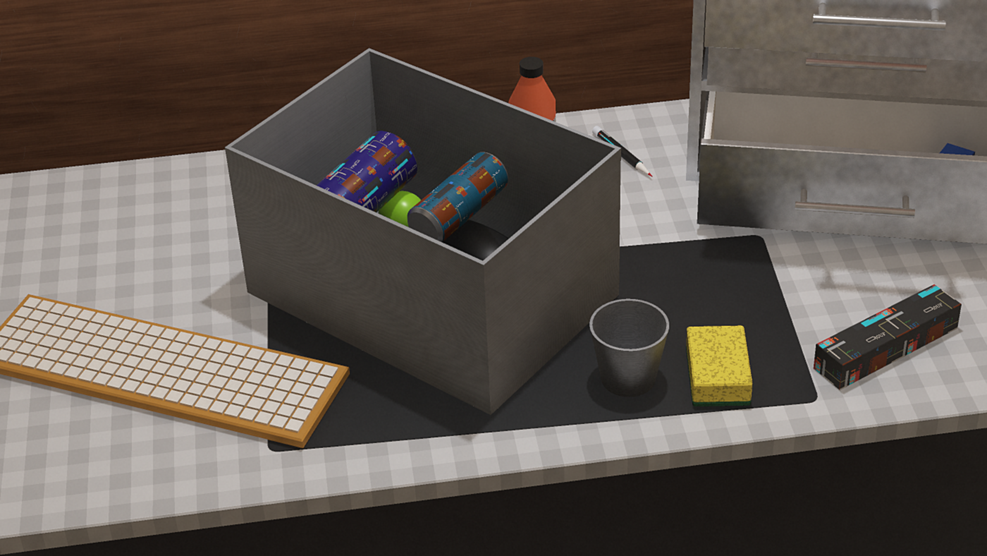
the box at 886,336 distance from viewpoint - 2.1 m
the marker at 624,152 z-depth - 2.4 m
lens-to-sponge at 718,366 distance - 2.1 m
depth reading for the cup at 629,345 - 2.1 m
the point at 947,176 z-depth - 2.2 m
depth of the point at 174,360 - 2.1 m
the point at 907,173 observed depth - 2.2 m
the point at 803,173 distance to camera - 2.2 m
